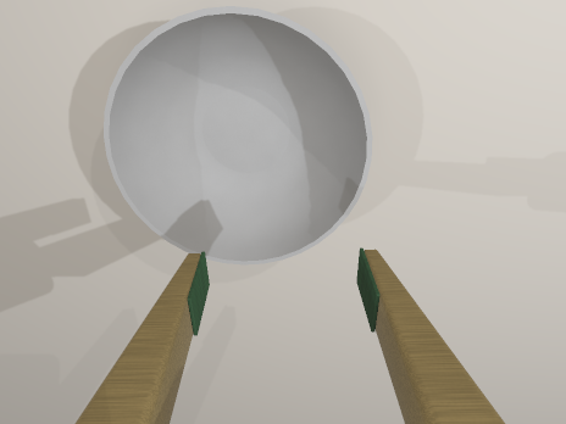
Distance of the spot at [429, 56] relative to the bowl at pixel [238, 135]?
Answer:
around 5.1 in
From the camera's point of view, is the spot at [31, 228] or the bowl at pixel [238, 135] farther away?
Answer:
the spot at [31, 228]
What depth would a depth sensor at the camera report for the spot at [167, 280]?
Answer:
around 12.7 in
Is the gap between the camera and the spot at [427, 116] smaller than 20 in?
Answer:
yes
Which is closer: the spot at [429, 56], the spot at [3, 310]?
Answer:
the spot at [429, 56]
